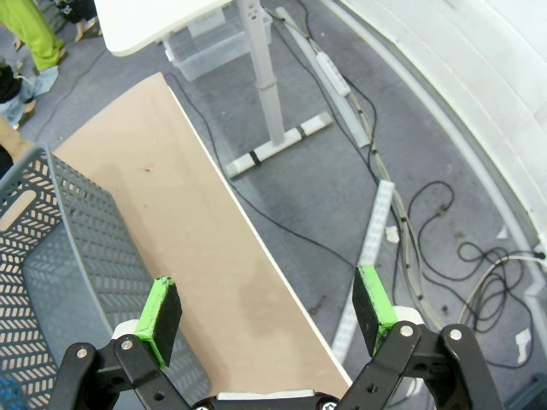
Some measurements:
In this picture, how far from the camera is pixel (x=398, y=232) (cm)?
about 115.2 cm

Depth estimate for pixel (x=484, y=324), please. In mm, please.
about 1011 mm

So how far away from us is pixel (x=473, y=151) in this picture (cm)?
about 117.7 cm

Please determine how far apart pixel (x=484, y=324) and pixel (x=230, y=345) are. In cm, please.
about 120.5 cm

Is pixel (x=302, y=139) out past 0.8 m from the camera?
yes

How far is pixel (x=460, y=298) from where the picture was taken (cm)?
about 105.5 cm

